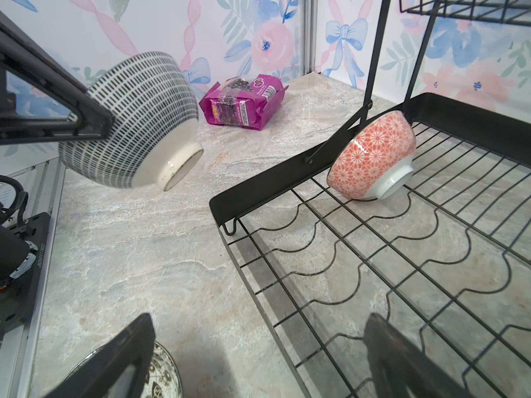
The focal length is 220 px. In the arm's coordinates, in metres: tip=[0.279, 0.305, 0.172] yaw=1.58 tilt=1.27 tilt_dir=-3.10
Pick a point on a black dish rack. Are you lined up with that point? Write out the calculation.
Black dish rack: pixel (467, 256)
Where the gripper would land if it went straight down: (282, 391)
Offset right in the image ≈ 0.218 m
Offset up in the image ≈ 0.110 m
Image right, in the arm's axes = (cos(yaw), sin(yaw)) = (cos(1.58), sin(1.58)) = (-0.009, 1.000)
Image up, in the arm's axes = (-sin(yaw), cos(yaw)) = (-1.000, -0.009)
Move = offset right · image right + offset up · image up = 0.218 · (-0.009, 1.000) + 0.110 · (-1.000, -0.009) = (-0.112, 0.217) m
Target = tip + move = (0.279, 0.305) + (-0.112, 0.217) = (0.167, 0.522) m
Distance to move = √((-0.112)² + 0.217²) = 0.244 m
Lined up (within 0.02 m)? 0.244 ≥ 0.02, so no
